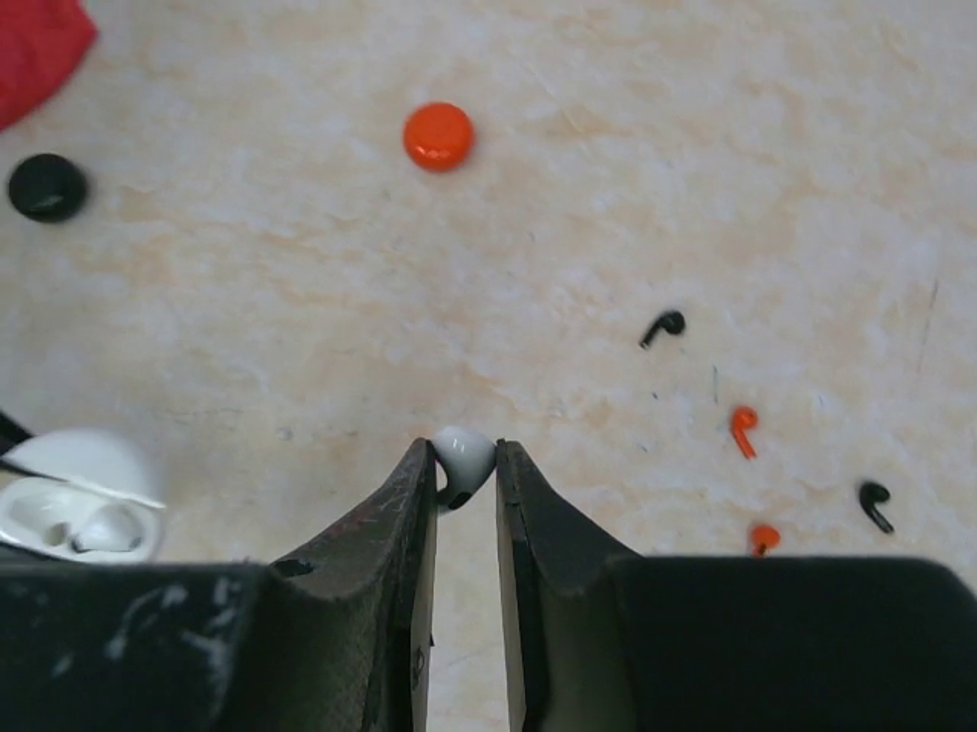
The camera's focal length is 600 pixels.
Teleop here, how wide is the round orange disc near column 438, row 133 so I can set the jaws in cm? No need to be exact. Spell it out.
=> Five centimetres.
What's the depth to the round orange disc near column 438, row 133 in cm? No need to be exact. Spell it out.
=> Forty centimetres.
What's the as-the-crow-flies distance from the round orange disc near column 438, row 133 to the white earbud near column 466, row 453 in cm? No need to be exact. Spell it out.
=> Thirty-two centimetres.
